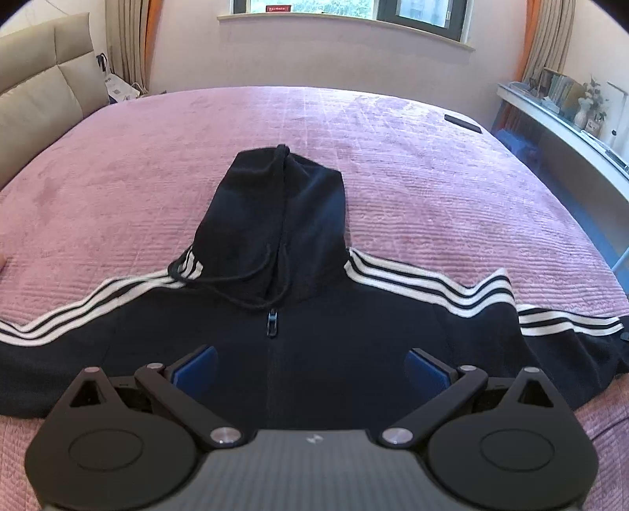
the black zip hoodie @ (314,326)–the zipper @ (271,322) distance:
5 centimetres
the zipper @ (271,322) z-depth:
31 centimetres
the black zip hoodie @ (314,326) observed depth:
31 centimetres
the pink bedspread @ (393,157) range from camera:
63 centimetres
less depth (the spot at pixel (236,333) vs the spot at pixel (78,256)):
The spot at pixel (236,333)
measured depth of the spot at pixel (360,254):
39 centimetres
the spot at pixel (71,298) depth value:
32 centimetres
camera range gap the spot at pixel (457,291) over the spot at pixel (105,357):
10 centimetres
